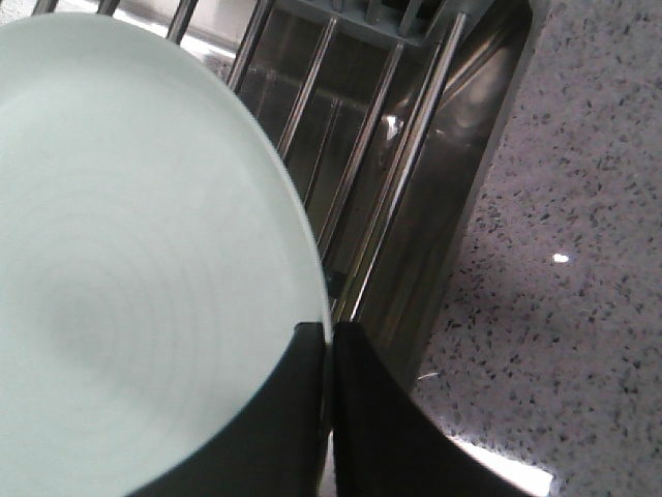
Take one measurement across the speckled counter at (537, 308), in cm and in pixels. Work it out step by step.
Real size ~ 15.5 cm
Edge pixels: (537, 36), (537, 466)
Size in pixels = 466 - 36 = 430 px
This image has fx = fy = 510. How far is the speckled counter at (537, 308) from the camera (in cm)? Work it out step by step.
Depth = focal length * real size / size in pixels = 510 * 15.5 / 430 = 18.4 cm
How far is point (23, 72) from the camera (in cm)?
15.7
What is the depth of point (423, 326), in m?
0.185
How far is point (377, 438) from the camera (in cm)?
7.1
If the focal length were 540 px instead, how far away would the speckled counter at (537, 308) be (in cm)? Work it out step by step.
Depth = focal length * real size / size in pixels = 540 * 15.5 / 430 = 19.5 cm
